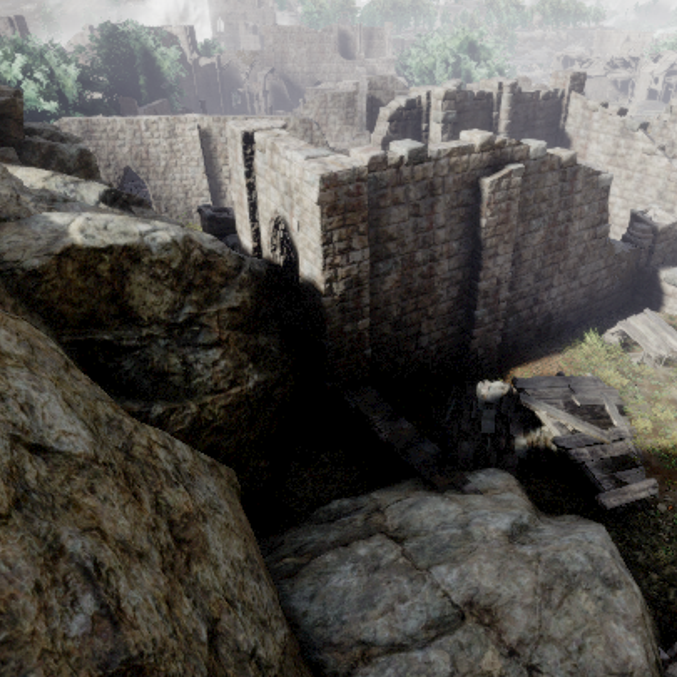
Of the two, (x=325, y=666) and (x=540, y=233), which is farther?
(x=540, y=233)

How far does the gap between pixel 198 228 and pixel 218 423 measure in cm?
2484

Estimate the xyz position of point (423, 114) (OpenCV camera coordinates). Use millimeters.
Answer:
(3837, -10012, 22984)

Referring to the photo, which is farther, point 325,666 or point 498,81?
point 498,81

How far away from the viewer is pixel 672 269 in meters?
19.7

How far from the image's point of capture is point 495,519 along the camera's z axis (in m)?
10.3

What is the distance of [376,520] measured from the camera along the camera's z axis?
430 inches

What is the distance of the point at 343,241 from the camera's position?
12553 mm

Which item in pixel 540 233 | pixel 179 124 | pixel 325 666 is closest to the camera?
pixel 325 666

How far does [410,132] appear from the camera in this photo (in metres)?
23.3

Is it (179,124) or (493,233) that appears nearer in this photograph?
(493,233)

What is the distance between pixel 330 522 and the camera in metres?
11.4

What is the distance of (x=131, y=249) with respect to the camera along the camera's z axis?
393 inches

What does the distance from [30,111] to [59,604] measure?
4378cm

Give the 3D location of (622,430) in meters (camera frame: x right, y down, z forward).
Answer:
(7.74, 2.47, 14.00)

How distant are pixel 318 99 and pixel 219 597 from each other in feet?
127

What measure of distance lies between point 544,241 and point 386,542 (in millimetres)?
11178

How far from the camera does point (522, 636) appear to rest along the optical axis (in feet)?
27.1

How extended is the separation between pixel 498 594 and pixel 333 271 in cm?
758

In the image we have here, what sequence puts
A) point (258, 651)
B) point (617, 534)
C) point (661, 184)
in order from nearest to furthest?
point (258, 651)
point (617, 534)
point (661, 184)

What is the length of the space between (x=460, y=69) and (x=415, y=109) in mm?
52018

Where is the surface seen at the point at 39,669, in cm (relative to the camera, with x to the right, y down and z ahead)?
(-213, 237, 424)

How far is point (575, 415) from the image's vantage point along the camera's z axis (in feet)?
45.4
